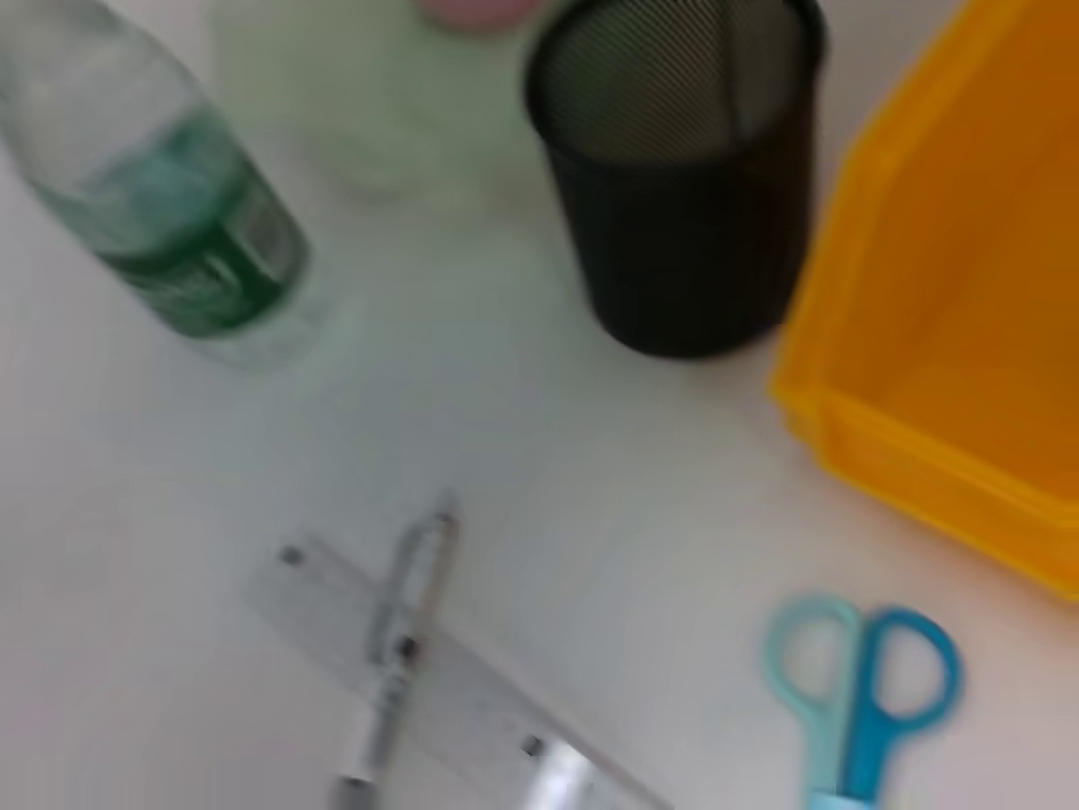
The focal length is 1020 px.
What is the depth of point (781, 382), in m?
0.266
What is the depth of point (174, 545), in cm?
35.8
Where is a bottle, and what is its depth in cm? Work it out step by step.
Pixel: (162, 203)
Edges: (64, 223), (202, 91)
Size in pixels = √((202 - 64)² + (223 - 91)²) = 191 px
Real size ≈ 5.8 cm
Depth = focal length × real size / size in pixels = 1020 × 5.8 / 191 = 31.0 cm
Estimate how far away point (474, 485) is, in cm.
34.2
